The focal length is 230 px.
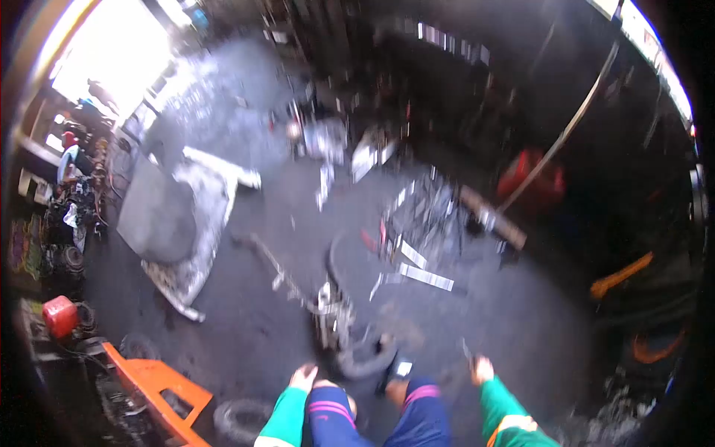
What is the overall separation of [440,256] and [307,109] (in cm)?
131.3

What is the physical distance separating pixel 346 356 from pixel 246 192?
109.7 cm

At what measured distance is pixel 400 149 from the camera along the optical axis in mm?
1340

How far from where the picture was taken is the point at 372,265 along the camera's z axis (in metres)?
1.202

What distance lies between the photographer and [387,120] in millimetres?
1359

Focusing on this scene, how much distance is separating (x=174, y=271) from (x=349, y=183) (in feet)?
4.033

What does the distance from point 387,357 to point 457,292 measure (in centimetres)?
51.9

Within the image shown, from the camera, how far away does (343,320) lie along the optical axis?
38.30 inches

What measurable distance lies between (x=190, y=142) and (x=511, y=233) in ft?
8.855

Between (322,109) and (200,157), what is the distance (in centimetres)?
89.5

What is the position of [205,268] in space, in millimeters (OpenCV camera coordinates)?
(-857, 255, 1100)

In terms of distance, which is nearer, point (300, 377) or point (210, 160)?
point (300, 377)

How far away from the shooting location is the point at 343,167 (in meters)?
1.362

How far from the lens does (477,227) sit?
1.164 meters

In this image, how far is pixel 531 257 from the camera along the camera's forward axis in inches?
42.81

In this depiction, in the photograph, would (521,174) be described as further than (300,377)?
Yes

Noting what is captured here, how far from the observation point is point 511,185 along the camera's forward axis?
40.49 inches

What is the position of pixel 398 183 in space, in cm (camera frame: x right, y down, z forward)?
(24.5, -23.2, 129.6)

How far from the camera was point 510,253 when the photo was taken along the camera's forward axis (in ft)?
3.713

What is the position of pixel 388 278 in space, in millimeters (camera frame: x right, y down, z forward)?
(177, 293, 1207)

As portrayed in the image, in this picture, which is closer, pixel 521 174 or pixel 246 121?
pixel 521 174

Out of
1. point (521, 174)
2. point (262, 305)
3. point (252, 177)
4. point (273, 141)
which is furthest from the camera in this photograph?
point (273, 141)

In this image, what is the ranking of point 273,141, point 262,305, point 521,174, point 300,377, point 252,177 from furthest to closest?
1. point 273,141
2. point 252,177
3. point 262,305
4. point 521,174
5. point 300,377
